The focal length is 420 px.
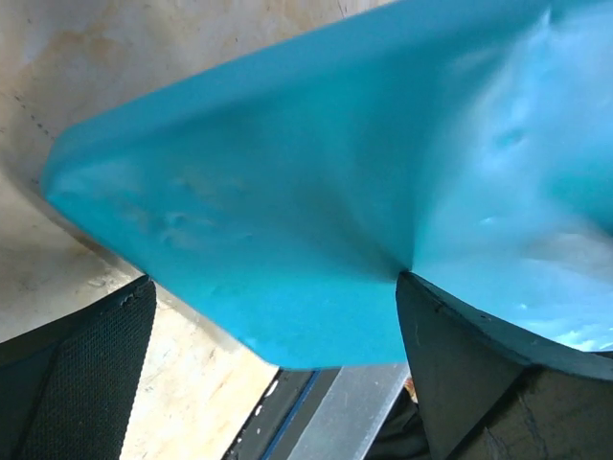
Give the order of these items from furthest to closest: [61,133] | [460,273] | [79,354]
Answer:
1. [460,273]
2. [61,133]
3. [79,354]

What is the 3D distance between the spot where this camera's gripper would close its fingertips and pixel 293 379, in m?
0.210

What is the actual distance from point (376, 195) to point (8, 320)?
11.6cm

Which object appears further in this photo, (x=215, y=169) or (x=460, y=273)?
(x=460, y=273)

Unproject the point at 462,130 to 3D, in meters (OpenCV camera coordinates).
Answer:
(0.035, -0.023, 0.097)

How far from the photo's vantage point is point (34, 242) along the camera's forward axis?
0.116 meters

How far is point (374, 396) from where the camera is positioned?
1.993 ft

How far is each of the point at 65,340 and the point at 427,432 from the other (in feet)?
0.330

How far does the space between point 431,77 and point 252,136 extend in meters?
0.041

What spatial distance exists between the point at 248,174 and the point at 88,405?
2.65 inches

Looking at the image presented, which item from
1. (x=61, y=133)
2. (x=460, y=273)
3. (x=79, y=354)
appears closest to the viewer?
(x=79, y=354)

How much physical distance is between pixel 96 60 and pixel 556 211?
0.138 m

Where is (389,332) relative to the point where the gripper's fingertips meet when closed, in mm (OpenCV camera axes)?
(47, 25, 36)

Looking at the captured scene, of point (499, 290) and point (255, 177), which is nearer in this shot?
point (255, 177)

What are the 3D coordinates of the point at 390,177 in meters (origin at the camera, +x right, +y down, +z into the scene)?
(0.021, -0.013, 0.108)

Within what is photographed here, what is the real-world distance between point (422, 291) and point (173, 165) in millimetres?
80

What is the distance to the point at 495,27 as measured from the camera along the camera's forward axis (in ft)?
0.259

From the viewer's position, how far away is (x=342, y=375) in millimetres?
427

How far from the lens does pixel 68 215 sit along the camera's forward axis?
0.369 feet

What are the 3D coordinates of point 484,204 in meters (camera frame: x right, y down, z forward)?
(0.049, -0.007, 0.119)

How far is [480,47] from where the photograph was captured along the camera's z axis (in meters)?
0.081

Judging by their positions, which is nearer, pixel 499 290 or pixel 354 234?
pixel 354 234

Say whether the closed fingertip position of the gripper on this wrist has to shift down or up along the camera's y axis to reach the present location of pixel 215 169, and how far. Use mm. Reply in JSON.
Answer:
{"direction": "up", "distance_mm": 35}

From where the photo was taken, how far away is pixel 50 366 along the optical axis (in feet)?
0.250

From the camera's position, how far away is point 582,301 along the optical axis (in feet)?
0.532

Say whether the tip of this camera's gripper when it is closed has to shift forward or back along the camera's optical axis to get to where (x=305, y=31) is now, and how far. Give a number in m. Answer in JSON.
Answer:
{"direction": "forward", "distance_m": 0.033}

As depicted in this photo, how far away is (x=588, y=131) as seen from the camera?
0.331ft
